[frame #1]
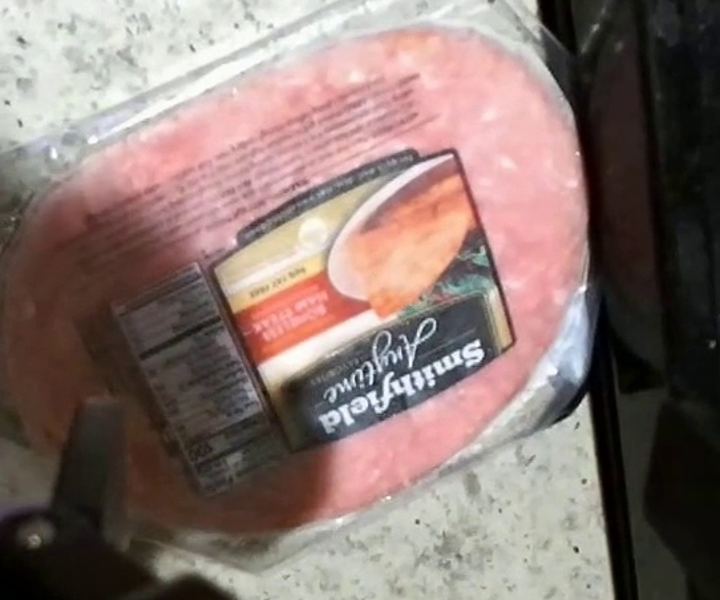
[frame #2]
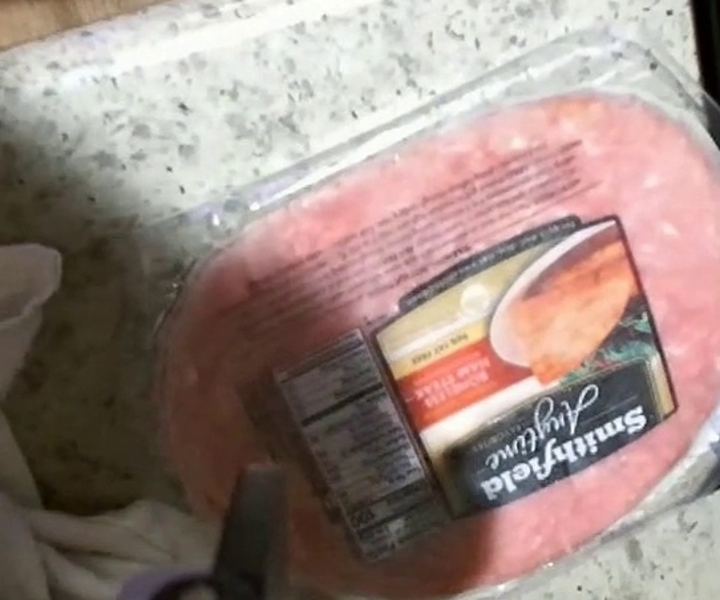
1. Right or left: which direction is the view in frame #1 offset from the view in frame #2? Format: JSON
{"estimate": "right"}
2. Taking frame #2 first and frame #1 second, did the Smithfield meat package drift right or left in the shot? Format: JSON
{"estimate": "left"}
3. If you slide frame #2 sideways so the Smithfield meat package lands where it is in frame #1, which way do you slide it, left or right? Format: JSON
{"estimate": "left"}
